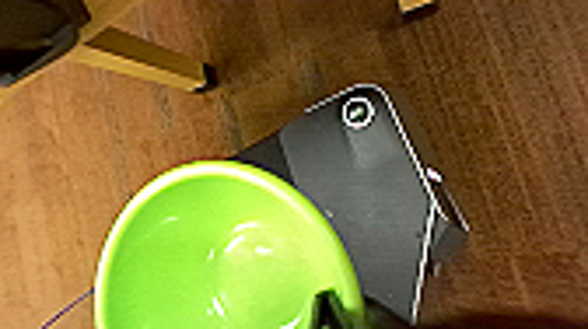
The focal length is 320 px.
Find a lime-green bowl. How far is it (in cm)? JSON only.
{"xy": [222, 253], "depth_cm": 18.0}
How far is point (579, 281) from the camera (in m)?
0.642
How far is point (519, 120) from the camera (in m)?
0.680
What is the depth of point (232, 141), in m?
1.045
